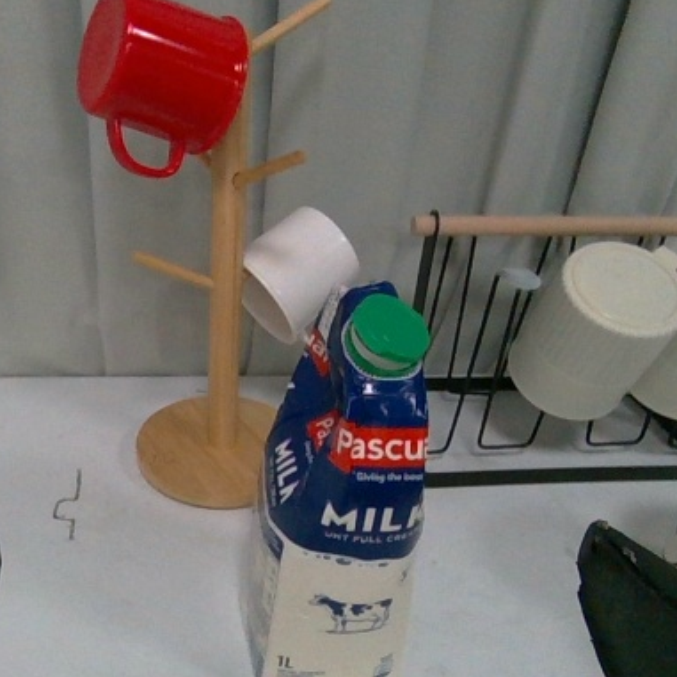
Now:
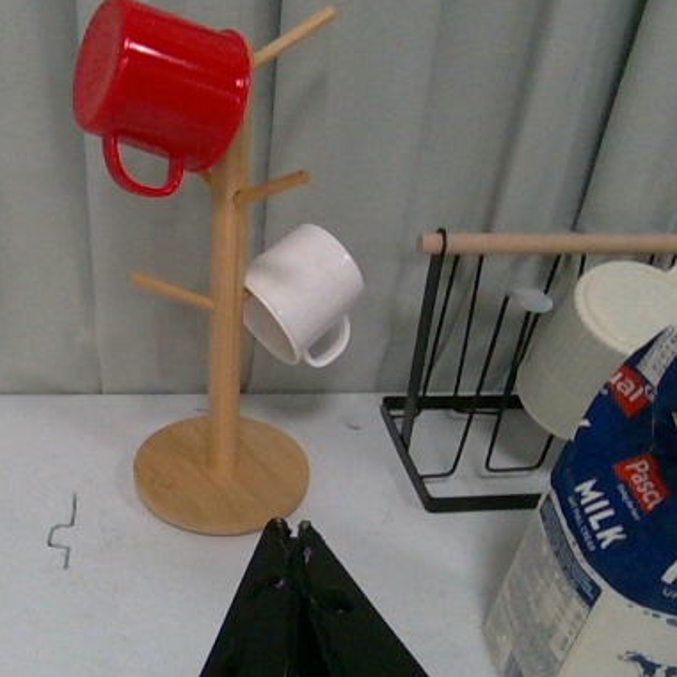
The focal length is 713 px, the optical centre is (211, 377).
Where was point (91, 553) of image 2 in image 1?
[95, 525]
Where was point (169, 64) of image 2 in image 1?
[171, 49]
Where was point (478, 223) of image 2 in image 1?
[472, 206]
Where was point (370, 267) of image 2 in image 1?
[366, 250]
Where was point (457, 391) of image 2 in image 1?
[451, 372]
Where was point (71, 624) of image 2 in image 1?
[77, 591]
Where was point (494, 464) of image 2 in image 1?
[487, 442]
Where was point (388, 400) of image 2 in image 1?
hidden
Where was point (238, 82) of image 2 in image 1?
[237, 67]
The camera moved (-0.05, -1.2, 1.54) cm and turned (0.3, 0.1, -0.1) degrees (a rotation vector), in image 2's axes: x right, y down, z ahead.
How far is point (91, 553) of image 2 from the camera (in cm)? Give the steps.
In image 1: (95, 525)
Lens distortion: small
Corrected for the turn = (95, 525) rotated by (-0.3, -0.1, 0.1) degrees = (93, 529)
Shift in y = 529 - 553 = -24 px
Pixels from centre = 529 - 377 = 152 px
Depth = (focal length · move down - pixels from centre · move ahead) / shift = (713 · (-1.2) - 152 · 1.54) / (-24) = (-855.6 - 234.08) / (-24) = -1089.68 / (-24) = 45.4 cm
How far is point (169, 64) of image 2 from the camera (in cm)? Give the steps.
In image 1: (171, 49)
Lens distortion: small
Corrected for the turn = (171, 49) rotated by (-0.3, -0.1, 0.1) degrees = (170, 53)
Shift in y = 53 - 64 = -11 px
Pixels from centre = 53 - 377 = -324 px
Depth = (focal length · move down - pixels from centre · move ahead) / shift = (713 · (-1.2) - (-324) · 1.54) / (-11) = (-855.6 - (-498.96)) / (-11) = -356.64 / (-11) = 32.4 cm
